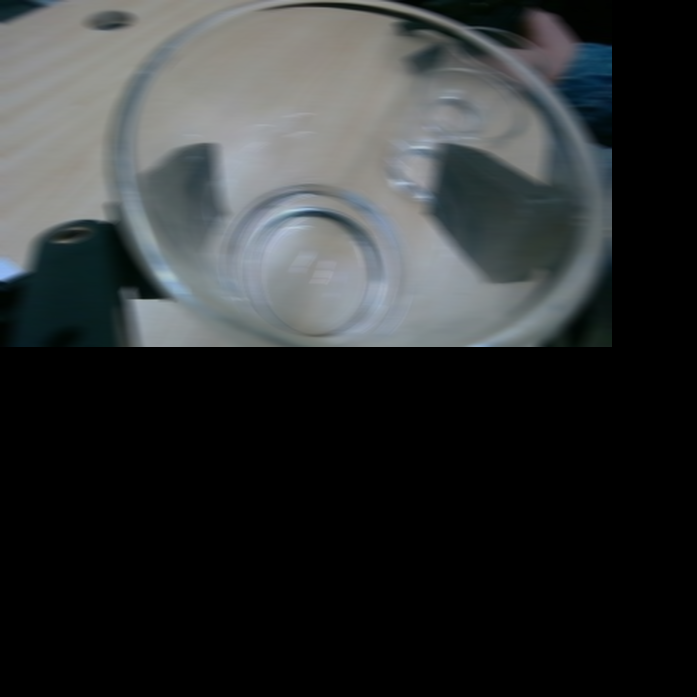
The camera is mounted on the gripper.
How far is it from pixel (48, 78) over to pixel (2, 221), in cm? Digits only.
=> 16.3
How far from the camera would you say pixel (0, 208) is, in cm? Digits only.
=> 22.6
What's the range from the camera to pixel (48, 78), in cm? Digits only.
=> 31.1
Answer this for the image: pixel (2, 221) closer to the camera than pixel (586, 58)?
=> yes
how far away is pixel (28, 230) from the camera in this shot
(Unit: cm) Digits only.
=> 21.8
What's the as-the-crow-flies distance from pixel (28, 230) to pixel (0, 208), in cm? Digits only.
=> 3.1
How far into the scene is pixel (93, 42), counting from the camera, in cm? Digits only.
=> 35.0
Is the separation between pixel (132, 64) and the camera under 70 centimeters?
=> yes
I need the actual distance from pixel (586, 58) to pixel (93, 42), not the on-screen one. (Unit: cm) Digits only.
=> 52.1
